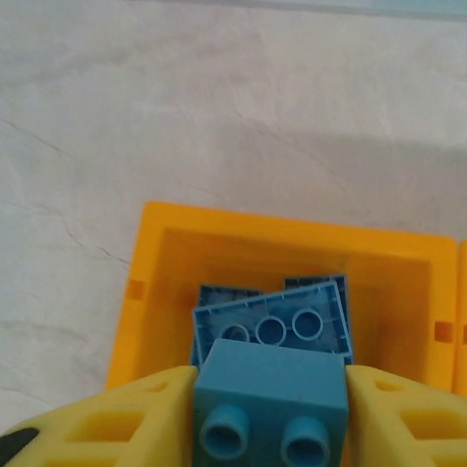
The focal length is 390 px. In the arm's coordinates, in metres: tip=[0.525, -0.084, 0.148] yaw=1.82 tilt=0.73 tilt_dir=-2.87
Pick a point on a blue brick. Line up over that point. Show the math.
Blue brick: at (271, 383)
Where the gripper would land: (270, 387)
Error right in the image ≈ 0.000 m
Error up in the image ≈ 0.002 m
Image right, in the arm's axes = (cos(yaw), sin(yaw)) = (cos(1.82), sin(1.82)) = (-0.247, 0.969)
Image up, in the arm's axes = (-sin(yaw), cos(yaw)) = (-0.969, -0.247)
Move = error right × image right + error up × image up = 0.000 × (-0.247, 0.969) + 0.002 × (-0.969, -0.247) = (-0.002, 0.000) m
Target = tip + move = (0.525, -0.084) + (-0.002, 0.000) = (0.523, -0.084) m
Distance to move = √((-0.002)² + 0.000²) = 0.002 m
Lined up to begin with (within 0.02 m)? 0.002 < 0.02, so yes
